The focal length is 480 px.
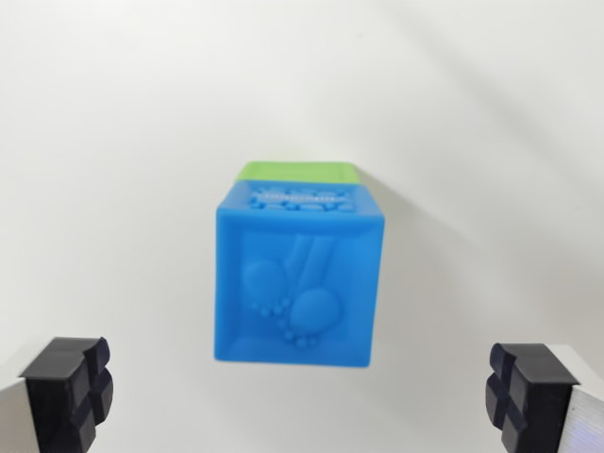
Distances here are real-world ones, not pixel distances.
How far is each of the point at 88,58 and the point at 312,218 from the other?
0.503 feet

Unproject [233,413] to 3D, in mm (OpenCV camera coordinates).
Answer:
(-44, 109, 282)

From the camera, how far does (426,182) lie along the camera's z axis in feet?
0.80

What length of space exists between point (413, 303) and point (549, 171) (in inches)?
3.81

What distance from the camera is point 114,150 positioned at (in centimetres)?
23.9

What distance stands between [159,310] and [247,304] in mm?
128

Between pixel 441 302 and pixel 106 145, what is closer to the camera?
pixel 106 145

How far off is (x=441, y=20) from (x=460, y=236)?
0.11 m

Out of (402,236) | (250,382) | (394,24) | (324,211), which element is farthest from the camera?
(250,382)

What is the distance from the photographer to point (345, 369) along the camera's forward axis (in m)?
0.27

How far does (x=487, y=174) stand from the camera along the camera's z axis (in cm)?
24.3

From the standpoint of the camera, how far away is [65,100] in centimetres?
23.2

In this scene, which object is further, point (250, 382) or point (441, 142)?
point (250, 382)

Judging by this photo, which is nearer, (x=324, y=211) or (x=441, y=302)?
(x=324, y=211)

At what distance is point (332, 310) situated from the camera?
0.511 feet

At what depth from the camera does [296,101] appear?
23.3cm

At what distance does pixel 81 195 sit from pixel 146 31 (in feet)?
0.29

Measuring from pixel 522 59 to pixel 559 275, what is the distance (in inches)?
4.50

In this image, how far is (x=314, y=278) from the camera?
0.504 feet

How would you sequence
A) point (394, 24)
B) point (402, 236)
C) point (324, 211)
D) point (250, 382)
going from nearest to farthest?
point (324, 211) → point (394, 24) → point (402, 236) → point (250, 382)

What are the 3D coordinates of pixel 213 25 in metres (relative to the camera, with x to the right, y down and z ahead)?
(-0.044, -0.094, 0.223)

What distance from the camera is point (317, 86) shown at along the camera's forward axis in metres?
0.23

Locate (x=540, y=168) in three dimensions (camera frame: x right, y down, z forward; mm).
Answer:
(116, -30, 242)
